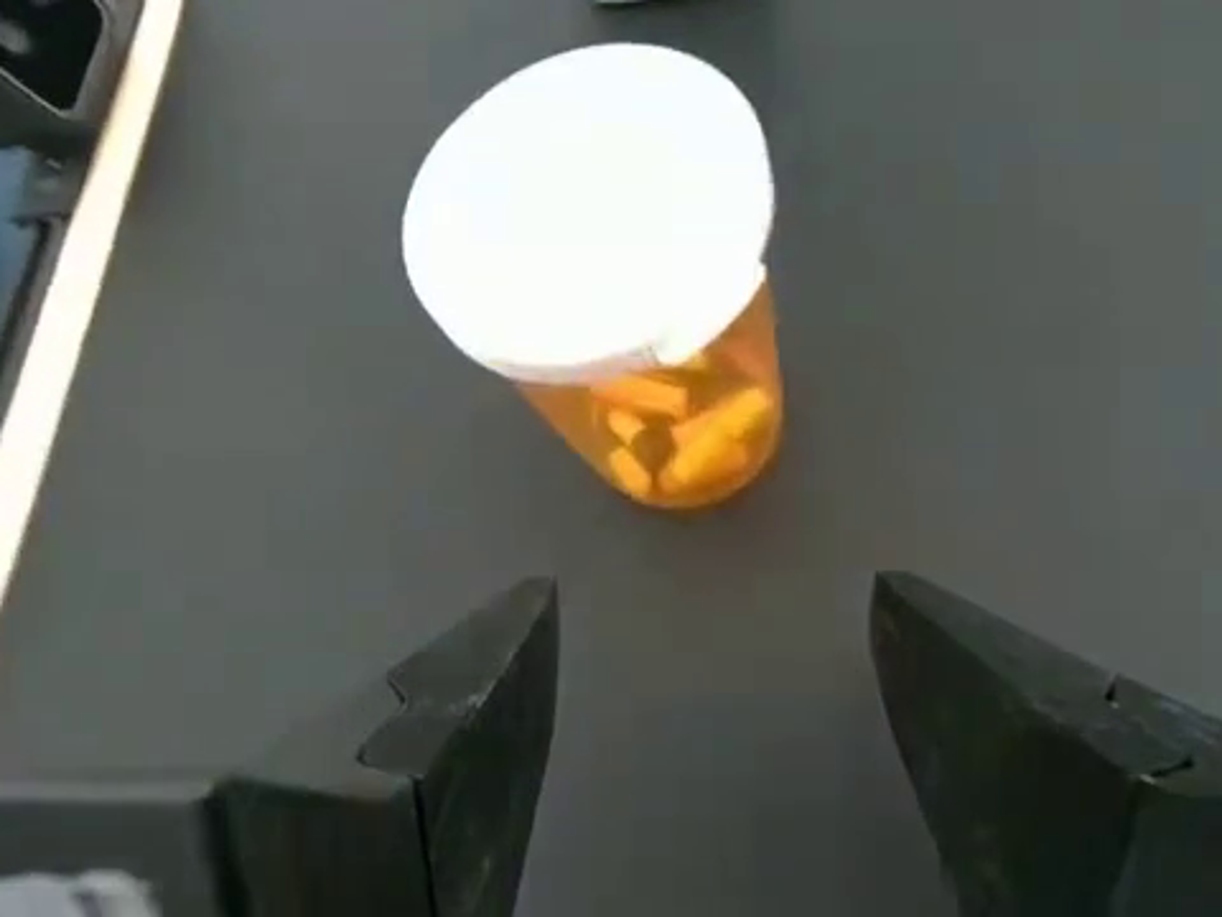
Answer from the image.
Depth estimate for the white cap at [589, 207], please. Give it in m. 0.100 m.
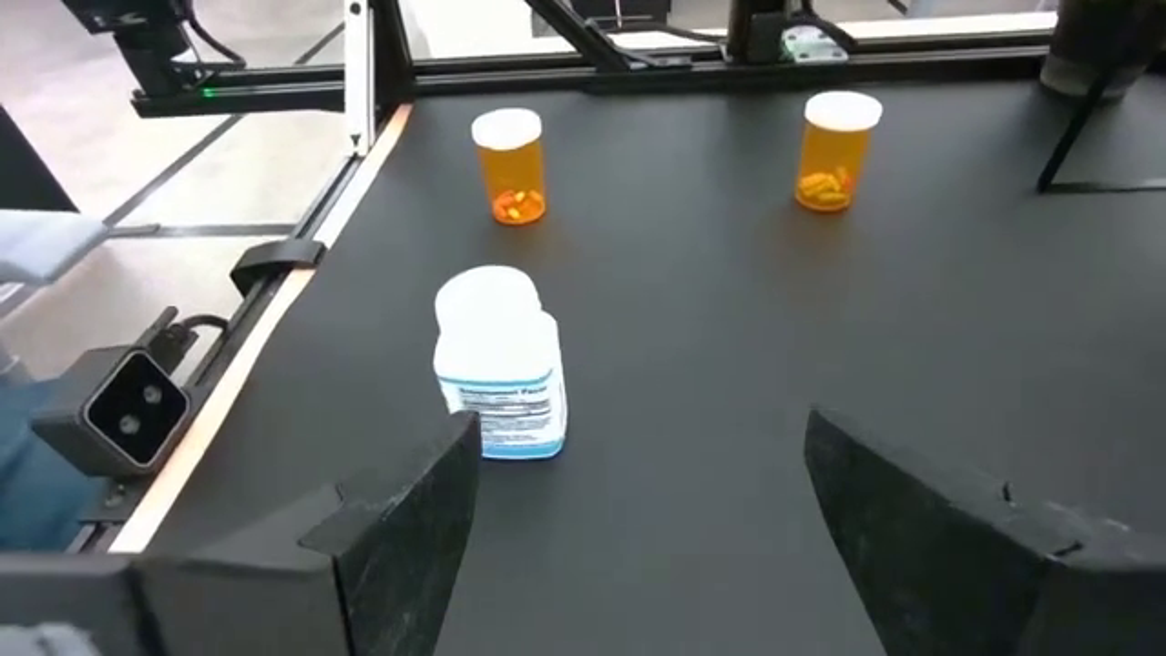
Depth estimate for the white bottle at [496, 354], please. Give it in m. 0.230 m.
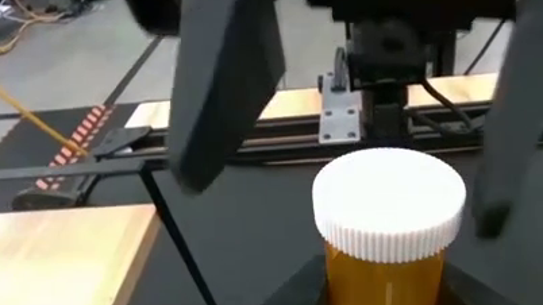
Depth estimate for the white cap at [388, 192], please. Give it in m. 0.077 m.
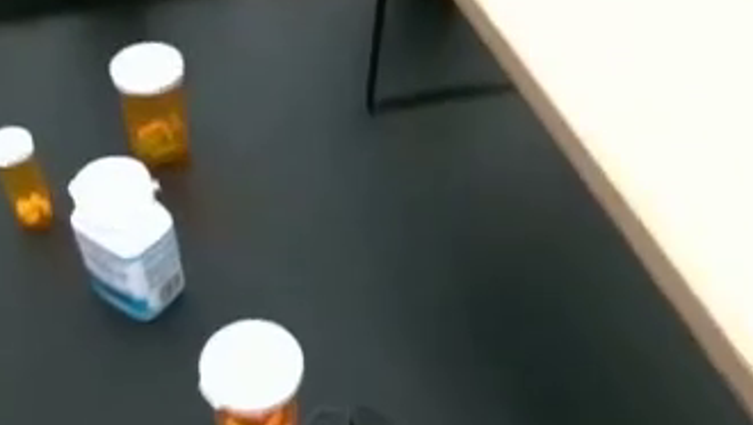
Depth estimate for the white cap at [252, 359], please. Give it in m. 0.322 m.
